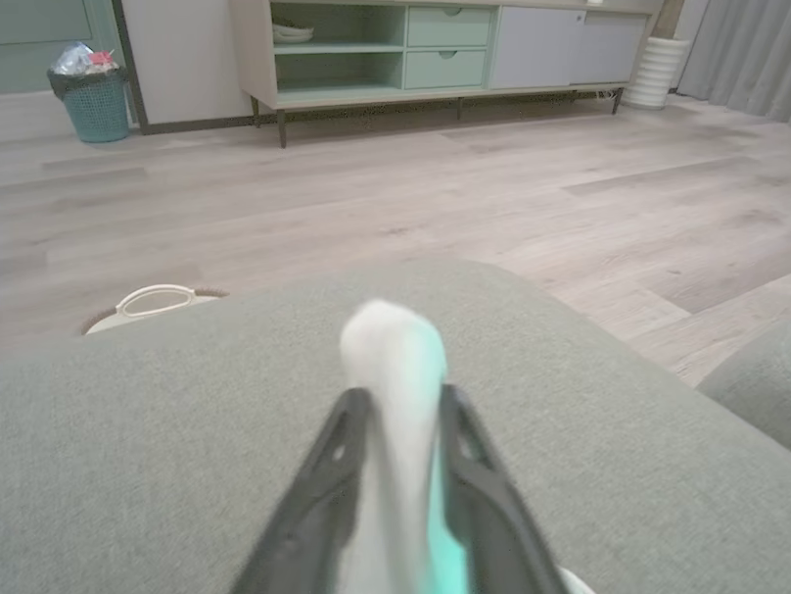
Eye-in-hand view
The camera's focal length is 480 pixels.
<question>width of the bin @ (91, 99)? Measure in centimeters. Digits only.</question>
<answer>21.0</answer>
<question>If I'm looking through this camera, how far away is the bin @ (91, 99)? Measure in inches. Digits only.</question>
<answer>66.9</answer>
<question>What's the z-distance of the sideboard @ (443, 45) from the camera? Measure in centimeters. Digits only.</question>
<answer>195.2</answer>
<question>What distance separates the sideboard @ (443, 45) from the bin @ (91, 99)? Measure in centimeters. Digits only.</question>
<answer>136.2</answer>
